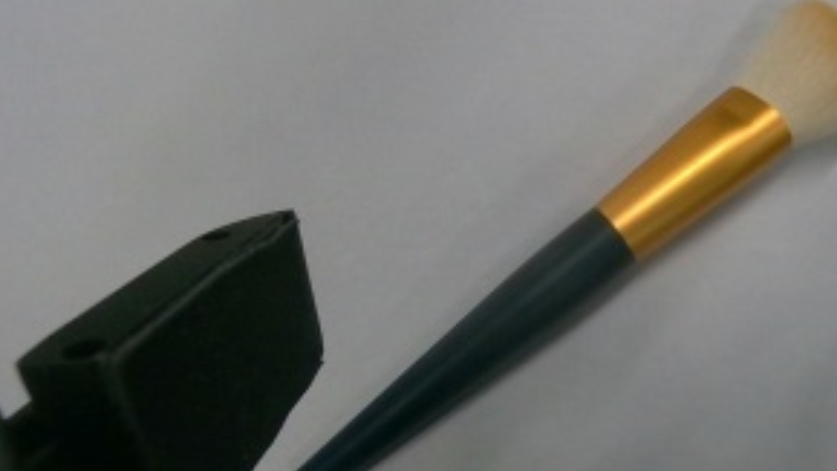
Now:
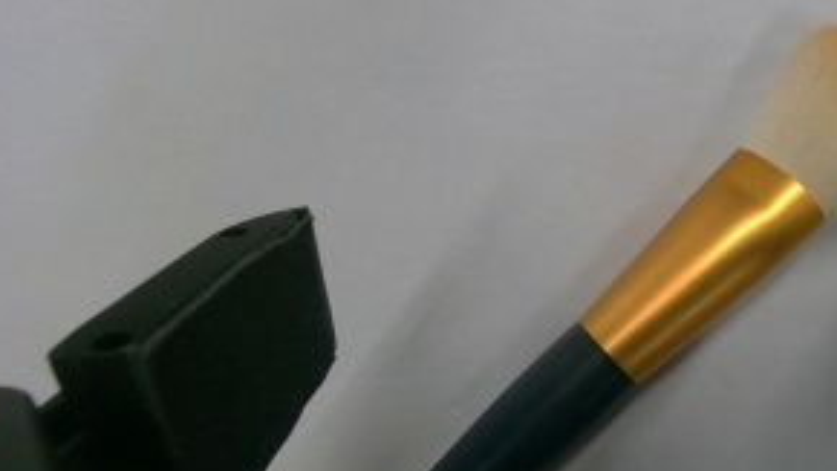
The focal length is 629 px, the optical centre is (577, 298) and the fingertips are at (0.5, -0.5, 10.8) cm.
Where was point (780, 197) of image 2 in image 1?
[760, 118]
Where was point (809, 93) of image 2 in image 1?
[786, 44]
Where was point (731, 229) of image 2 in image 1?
[721, 140]
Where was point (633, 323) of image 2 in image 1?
[640, 206]
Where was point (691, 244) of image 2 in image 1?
[689, 149]
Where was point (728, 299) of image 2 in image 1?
[719, 192]
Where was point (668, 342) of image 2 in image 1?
[667, 225]
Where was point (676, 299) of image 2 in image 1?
[676, 190]
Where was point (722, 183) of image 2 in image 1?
[716, 109]
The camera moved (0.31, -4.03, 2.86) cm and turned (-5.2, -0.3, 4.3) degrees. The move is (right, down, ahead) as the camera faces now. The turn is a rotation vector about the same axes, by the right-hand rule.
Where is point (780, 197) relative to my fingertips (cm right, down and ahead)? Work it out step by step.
Same point in image 1: (760, 118)
Lens distortion: small
Without the rotation = (760, 118) rotated by (5.2, 0.3, -4.3) degrees = (753, 40)
Disparity in y = 40 − 197 = -157 px
Pixels from centre = 40 − 298 = -258 px
Depth = (focal length × move down − pixels from centre × move ahead) / disparity = (629 × (-4.03) − (-258) × 2.86) / (-157) = (-2534.87 − (-737.88)) / (-157) = -1796.99 / (-157) = 11.4 cm
Right of the camera = (x − centre x) × depth / focal length = (780 − 577) × 11.4 / 629 = 3.7 cm
Down from the camera = (y − centre y) × depth / focal length = (197 − 298) × 11.4 / 629 = -1.8 cm
Offset = (right, down, depth) − fingertips = (3.7, -1.8, 11.4) − (0.5, -0.5, 10.8) = (3.2, -1.3, 0.6) cm
Would closing now pinch that exact spot? maybe
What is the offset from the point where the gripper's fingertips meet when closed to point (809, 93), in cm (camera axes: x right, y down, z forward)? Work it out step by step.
Same point in image 1: (786, 44)
Lens distortion: small
Without the rotation = (786, 44) rotated by (5.2, 0.3, -4.3) degrees = (776, -42)
Disparity in y = -42 − 93 = -135 px
Pixels from centre = -42 − 298 = -340 px
Depth = (focal length × move down − pixels from centre × move ahead) / disparity = (629 × (-4.03) − (-340) × 2.86) / (-135) = (-2534.87 − (-972.4)) / (-135) = -1562.47 / (-135) = 11.6 cm
Right of the camera = (x − centre x) × depth / focal length = (809 − 577) × 11.6 / 629 = 4.3 cm
Down from the camera = (y − centre y) × depth / focal length = (93 − 298) × 11.6 / 629 = -3.8 cm
Offset = (right, down, depth) − fingertips = (4.3, -3.8, 11.6) − (0.5, -0.5, 10.8) = (3.8, -3.3, 0.8) cm
Would closing now pinch that exact spot? no
